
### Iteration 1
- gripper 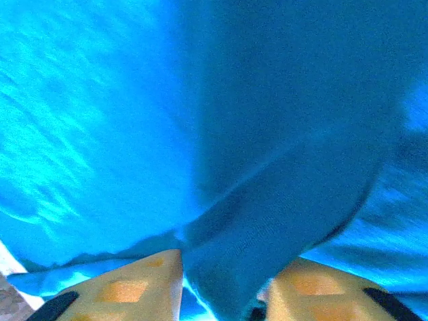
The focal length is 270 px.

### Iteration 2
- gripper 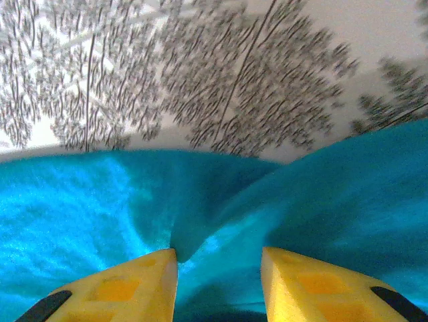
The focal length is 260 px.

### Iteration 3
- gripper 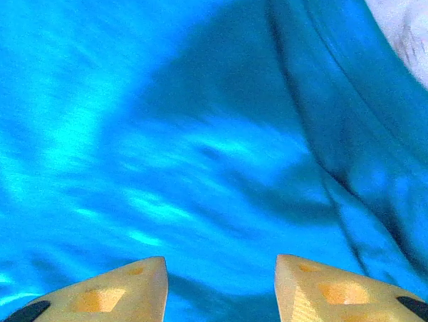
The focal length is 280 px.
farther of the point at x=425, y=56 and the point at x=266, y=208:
The point at x=266, y=208
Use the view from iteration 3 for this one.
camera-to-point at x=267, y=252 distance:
13 cm
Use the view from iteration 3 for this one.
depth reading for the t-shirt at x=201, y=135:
12 cm
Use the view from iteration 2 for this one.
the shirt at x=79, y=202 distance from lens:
11 cm
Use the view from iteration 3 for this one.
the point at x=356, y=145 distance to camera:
11 cm
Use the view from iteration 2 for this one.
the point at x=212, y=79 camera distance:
9 cm
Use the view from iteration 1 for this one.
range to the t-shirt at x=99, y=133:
14 cm
